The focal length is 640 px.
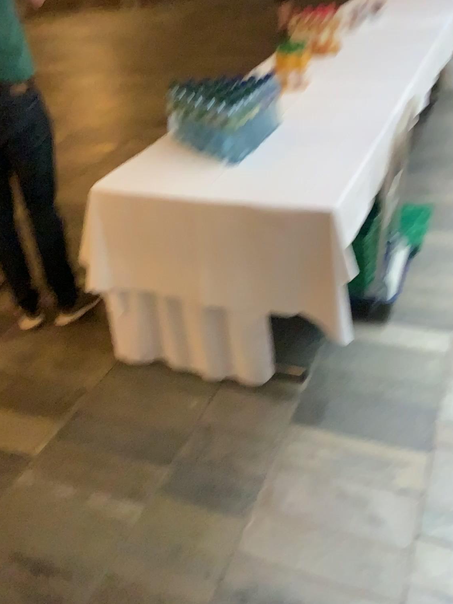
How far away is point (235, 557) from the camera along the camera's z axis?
1.71m

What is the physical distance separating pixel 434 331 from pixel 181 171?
108 cm

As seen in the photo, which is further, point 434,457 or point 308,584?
point 434,457

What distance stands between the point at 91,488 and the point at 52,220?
1.17m

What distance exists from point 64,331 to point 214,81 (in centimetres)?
117

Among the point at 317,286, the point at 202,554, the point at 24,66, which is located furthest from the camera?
the point at 24,66

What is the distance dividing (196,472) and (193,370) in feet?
1.63

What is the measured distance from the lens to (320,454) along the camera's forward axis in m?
1.96

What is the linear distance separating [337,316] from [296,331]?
25 cm

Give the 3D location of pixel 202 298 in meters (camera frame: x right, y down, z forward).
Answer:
(-0.09, -0.01, 2.30)

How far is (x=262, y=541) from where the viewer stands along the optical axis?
1.74 meters

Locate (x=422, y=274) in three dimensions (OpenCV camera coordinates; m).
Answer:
(0.80, -0.11, 2.64)

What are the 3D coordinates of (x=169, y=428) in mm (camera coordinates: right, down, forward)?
(-188, 412, 2125)

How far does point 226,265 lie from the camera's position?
2.15 m

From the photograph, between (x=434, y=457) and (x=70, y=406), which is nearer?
(x=434, y=457)

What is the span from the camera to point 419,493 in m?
1.81

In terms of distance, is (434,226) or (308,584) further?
(434,226)

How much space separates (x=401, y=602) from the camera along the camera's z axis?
156cm

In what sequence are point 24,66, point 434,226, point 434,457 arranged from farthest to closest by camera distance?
point 434,226
point 24,66
point 434,457

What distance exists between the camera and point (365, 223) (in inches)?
86.5

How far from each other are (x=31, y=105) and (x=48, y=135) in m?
0.20

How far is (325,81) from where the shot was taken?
100 inches

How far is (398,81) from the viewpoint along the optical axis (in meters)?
2.43
